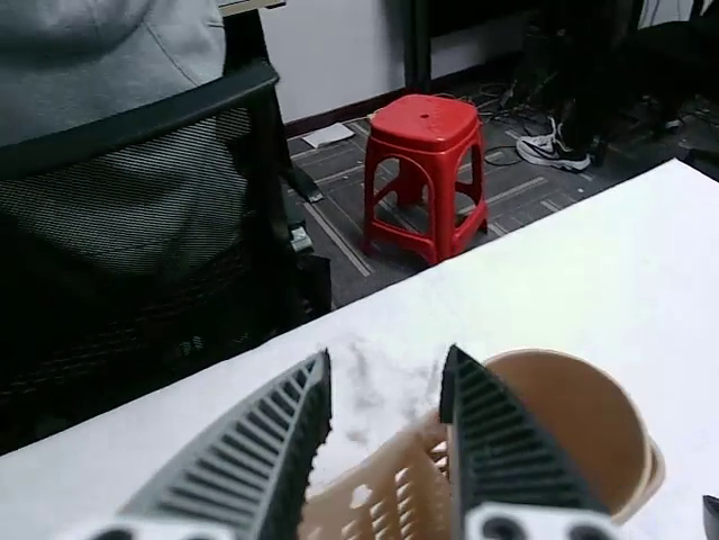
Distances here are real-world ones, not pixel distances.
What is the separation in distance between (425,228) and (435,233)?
0.216m

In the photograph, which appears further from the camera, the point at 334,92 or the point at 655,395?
the point at 334,92

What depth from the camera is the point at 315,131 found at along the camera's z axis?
7.083ft

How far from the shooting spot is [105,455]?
39.5cm

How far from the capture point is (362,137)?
82.49 inches

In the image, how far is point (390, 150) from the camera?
1350 mm

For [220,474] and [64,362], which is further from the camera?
[64,362]

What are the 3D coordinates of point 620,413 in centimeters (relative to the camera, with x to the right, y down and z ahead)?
(10.0, 5.5, 19.5)

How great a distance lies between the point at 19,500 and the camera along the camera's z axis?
1.223 feet

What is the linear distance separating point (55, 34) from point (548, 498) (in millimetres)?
674

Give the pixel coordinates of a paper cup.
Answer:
(573, 428)

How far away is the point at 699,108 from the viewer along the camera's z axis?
83.36 inches

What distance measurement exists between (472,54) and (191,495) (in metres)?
2.470

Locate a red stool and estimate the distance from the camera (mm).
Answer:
(425, 170), 1328 mm

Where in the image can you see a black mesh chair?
(145, 225)

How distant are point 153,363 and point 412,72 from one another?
1.669 metres

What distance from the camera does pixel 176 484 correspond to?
8.6 cm

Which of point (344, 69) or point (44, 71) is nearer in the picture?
point (44, 71)

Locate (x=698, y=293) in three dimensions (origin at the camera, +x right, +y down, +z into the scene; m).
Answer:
(0.308, 0.021, 0.464)

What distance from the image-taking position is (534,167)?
6.204 ft
